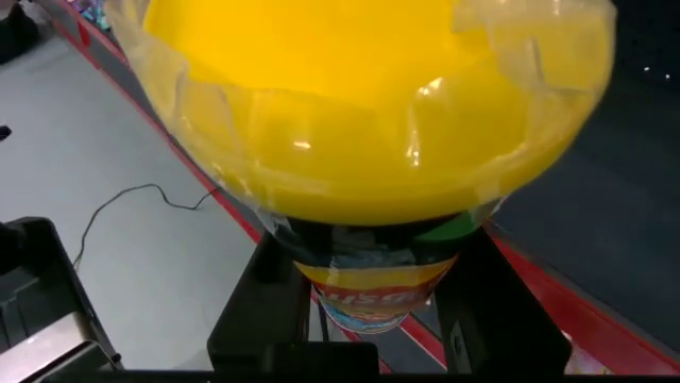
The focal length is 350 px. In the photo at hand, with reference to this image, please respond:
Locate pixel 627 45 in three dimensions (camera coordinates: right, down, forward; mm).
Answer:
(332, -168, 397)

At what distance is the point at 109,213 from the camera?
4.728 feet

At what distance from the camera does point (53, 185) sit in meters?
1.503

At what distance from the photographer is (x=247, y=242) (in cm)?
130.4

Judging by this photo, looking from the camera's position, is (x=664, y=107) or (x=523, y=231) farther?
(x=664, y=107)

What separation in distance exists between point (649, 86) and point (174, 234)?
1.421 metres

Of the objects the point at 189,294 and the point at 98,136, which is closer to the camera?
the point at 189,294

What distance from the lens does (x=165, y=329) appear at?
3.857 ft

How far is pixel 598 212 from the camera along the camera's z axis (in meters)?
0.301

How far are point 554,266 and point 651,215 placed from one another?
11.0cm

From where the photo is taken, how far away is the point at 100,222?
1418mm

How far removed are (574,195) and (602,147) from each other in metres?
0.077

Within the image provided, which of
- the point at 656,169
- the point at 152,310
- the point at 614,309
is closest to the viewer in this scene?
the point at 614,309

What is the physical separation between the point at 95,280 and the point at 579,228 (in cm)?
152.0

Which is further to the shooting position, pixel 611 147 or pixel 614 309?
pixel 611 147

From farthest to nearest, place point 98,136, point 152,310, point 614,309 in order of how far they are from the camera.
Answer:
point 98,136
point 152,310
point 614,309

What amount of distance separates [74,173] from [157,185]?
40.1 cm

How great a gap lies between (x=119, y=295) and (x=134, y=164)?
585 mm

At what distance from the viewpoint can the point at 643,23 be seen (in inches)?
14.88

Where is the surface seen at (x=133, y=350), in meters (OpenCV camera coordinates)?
(-0.678, 0.526, 1.150)

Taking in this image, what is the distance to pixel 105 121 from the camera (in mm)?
1683

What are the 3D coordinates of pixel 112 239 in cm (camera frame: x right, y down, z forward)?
(-89.5, 19.1, 137.5)

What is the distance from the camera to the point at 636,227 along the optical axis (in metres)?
0.291
